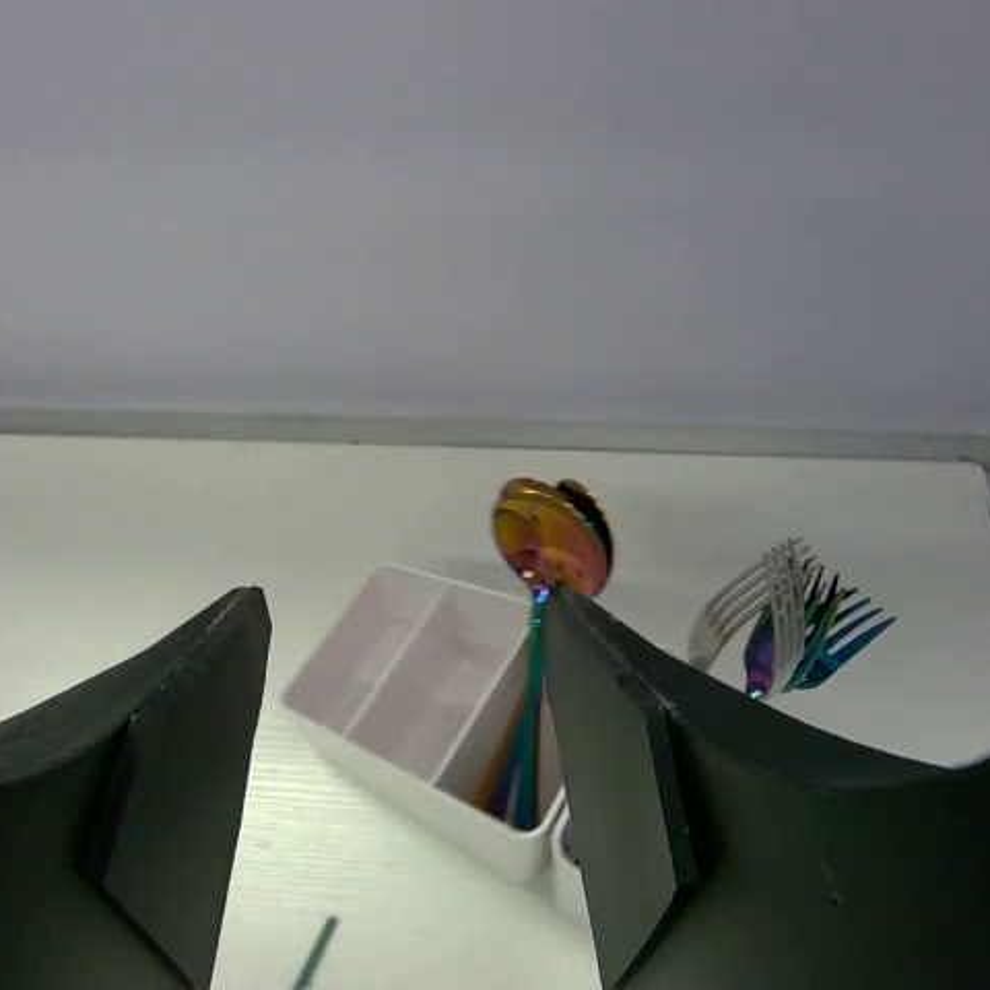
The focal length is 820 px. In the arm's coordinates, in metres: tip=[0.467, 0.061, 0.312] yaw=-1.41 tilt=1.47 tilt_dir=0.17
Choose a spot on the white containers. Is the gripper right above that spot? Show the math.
White containers: pixel (430, 702)
Going straight down, the gripper lands at: (475, 893)
Error right in the picture ≈ -0.020 m
Error up in the picture ≈ 0.095 m
Picture right, in the arm's axes = (cos(yaw), sin(yaw)) = (cos(-1.41), sin(-1.41)) = (0.160, -0.987)
Picture up, in the arm's axes = (-sin(yaw), cos(yaw)) = (0.987, 0.160)
Move = error right × picture right + error up × picture up = -0.020 × (0.160, -0.987) + 0.095 × (0.987, 0.160) = (0.091, 0.035) m
New position = tip + move = (0.467, 0.061) + (0.091, 0.035) = (0.558, 0.096) m
Distance to move = √(0.091² + 0.035²) = 0.097 m
Lined up (within 0.02 m)? 0.097 ≥ 0.02, so no
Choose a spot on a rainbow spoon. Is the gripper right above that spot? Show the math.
Rainbow spoon: pixel (549, 537)
Going straight down, the gripper lands at: (475, 893)
Error right in the picture ≈ 0.041 m
Error up in the picture ≈ 0.104 m
Picture right, in the arm's axes = (cos(yaw), sin(yaw)) = (cos(-1.41), sin(-1.41)) = (0.160, -0.987)
Picture up, in the arm's axes = (-sin(yaw), cos(yaw)) = (0.987, 0.160)
Move = error right × picture right + error up × picture up = 0.041 × (0.160, -0.987) + 0.104 × (0.987, 0.160) = (0.109, -0.024) m
New position = tip + move = (0.467, 0.061) + (0.109, -0.024) = (0.576, 0.037) m
Distance to move = √(0.109² + (-0.024)²) = 0.112 m
Lined up (within 0.02 m)? 0.112 ≥ 0.02, so no
